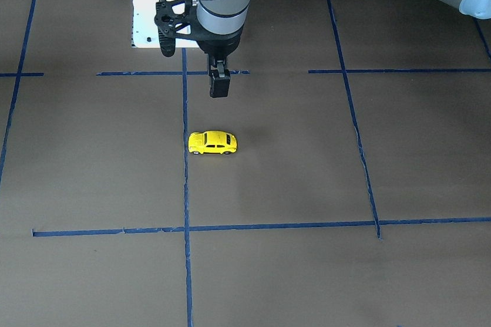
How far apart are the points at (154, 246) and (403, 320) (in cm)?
50.5
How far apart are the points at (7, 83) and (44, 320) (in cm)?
56.2
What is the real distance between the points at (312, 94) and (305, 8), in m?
0.286
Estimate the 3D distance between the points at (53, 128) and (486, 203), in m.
0.974
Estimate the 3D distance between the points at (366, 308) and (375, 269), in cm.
8.1
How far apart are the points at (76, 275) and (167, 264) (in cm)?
17.6
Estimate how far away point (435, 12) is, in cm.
112.3
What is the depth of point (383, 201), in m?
0.879
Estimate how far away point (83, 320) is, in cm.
75.6
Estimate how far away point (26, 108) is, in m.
0.929
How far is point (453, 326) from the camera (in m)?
0.778
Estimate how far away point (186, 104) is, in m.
0.960
